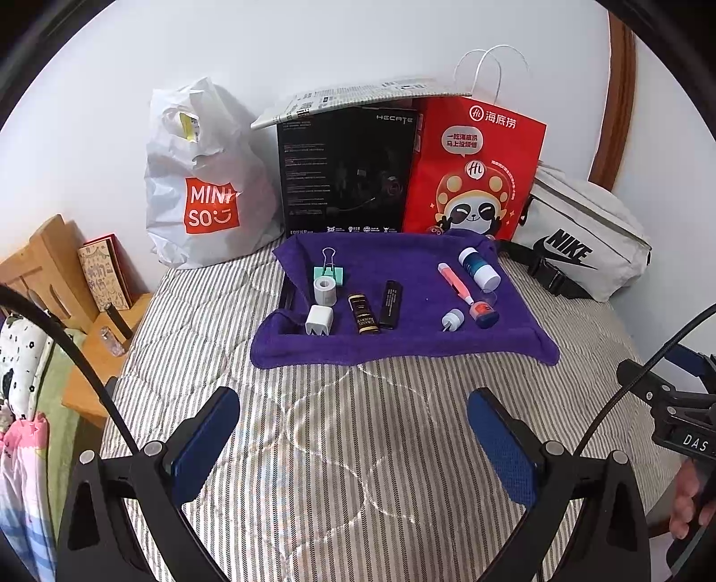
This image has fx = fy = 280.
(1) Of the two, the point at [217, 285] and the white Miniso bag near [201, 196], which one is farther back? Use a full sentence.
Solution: From the camera's viewpoint, the farther of the point at [217, 285] and the white Miniso bag near [201, 196] is the point at [217, 285].
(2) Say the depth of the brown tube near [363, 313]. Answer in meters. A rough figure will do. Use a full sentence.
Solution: The z-distance from the camera to the brown tube near [363, 313] is 0.34 metres.
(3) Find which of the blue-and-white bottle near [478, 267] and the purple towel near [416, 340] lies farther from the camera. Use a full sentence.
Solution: Of the two, the blue-and-white bottle near [478, 267] and the purple towel near [416, 340], the farther is the blue-and-white bottle.
